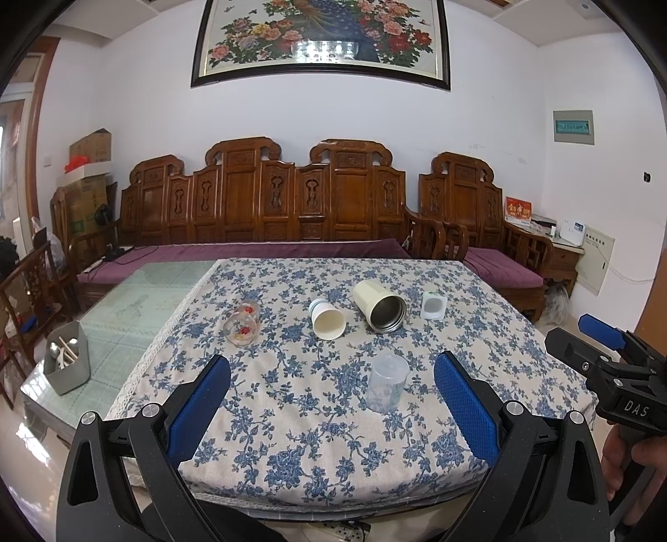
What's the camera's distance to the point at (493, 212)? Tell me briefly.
Approximately 5.1 ft.
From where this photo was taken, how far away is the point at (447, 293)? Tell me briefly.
The camera is 2.4 ft from the point at (447, 293).
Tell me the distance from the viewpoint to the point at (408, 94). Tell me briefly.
Depth: 4.4 ft.
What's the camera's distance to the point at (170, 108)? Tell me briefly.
I'd estimate 4.1 ft.
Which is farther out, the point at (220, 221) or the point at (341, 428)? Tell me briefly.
The point at (220, 221) is farther.
